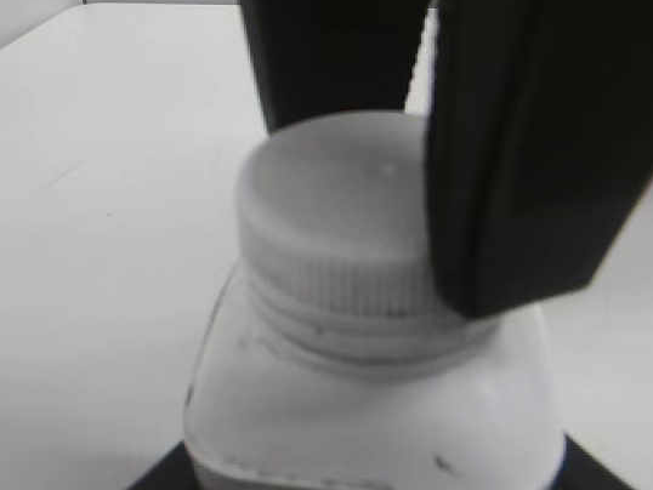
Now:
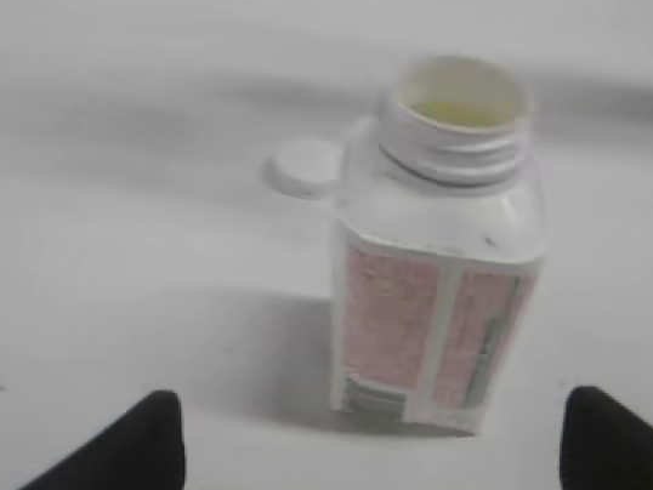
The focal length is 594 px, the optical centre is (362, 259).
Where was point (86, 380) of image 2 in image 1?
out of view
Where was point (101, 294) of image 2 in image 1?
out of view
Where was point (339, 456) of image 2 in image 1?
out of view
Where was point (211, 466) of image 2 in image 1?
out of view
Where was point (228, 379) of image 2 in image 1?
out of view
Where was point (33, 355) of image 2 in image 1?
out of view
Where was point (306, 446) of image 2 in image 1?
out of view
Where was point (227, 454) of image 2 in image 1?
out of view
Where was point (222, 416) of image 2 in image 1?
out of view
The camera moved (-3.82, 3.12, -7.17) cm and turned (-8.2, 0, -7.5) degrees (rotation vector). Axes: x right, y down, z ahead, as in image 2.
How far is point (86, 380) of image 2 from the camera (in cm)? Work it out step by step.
In image 1: out of view, so can't triangulate
Depth by eye ≈ 25.5 cm
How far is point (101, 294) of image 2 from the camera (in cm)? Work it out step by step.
In image 1: out of view, so can't triangulate
Depth by eye ≈ 28.2 cm
